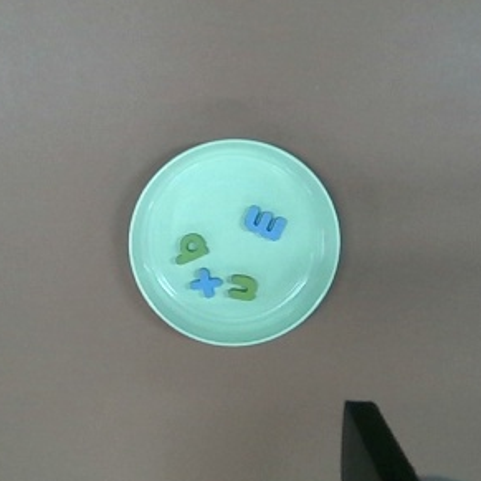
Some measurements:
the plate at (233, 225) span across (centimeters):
19.9
